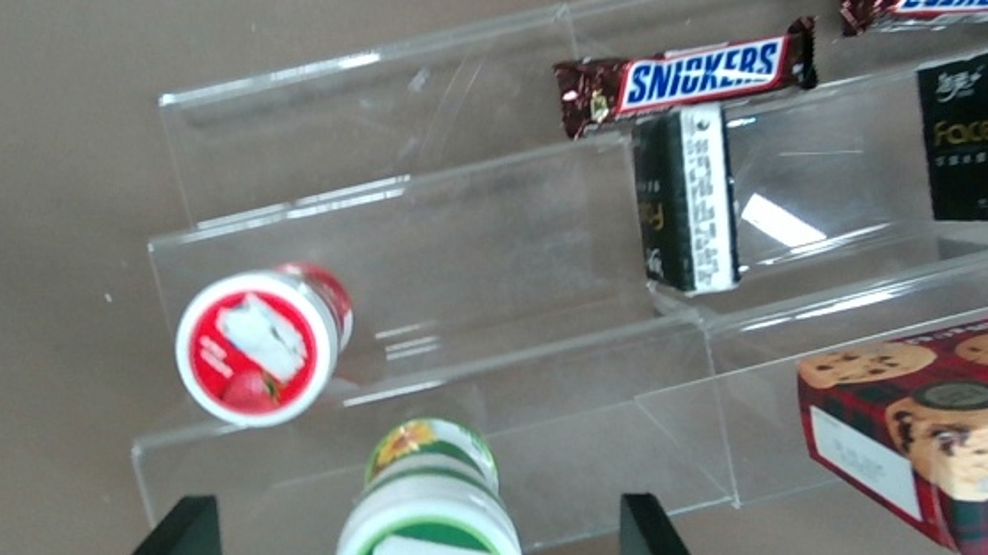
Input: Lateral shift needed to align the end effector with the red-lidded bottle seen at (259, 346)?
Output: Left by 6.4 cm.
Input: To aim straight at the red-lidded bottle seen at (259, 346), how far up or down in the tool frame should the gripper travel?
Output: Up by 1.4 cm.
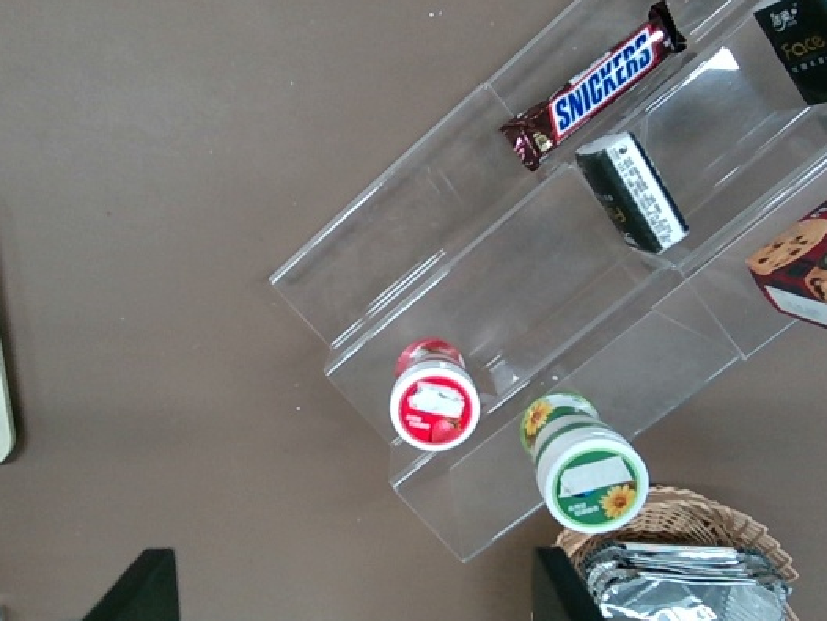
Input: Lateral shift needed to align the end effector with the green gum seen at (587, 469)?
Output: Right by 10.7 cm.
